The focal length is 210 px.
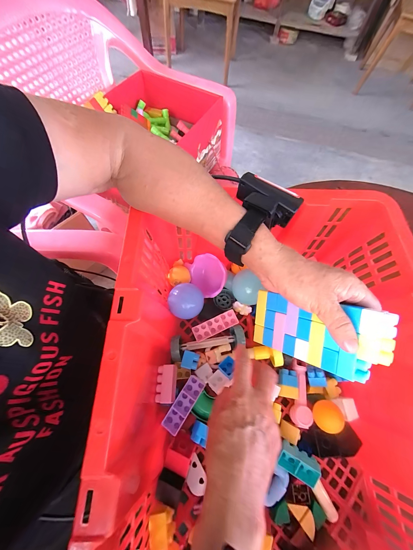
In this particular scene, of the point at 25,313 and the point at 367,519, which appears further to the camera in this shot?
the point at 367,519

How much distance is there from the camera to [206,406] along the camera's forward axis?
12.22 inches

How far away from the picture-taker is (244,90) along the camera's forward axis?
1.38 meters

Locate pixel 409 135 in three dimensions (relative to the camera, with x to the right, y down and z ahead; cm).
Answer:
(128.9, -88.9, 135.4)

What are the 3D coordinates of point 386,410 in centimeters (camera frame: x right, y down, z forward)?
(22.2, 16.8, 26.2)

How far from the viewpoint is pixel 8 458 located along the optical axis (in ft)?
0.59

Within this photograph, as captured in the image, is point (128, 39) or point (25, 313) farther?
point (128, 39)

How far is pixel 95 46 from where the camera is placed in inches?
21.15

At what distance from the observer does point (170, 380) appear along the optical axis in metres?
0.29

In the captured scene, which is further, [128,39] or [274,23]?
[274,23]

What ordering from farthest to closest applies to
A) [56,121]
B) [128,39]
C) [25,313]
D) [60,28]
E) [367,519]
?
[128,39], [60,28], [367,519], [25,313], [56,121]

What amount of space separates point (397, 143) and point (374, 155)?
0.14 m

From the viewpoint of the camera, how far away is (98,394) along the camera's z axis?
7.24 inches

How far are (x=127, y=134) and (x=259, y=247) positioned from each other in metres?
0.17

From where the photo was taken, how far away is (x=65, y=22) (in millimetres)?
484

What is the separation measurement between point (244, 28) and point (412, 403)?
101.77 inches

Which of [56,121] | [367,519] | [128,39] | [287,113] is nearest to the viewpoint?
[56,121]

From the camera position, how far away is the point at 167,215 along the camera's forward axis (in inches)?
9.45

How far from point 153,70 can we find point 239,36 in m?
1.85

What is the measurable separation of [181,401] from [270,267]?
0.23 m

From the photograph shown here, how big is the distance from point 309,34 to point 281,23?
0.23m

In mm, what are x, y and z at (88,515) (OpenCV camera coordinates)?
(-87, 177, 157)

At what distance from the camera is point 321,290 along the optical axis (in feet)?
0.65
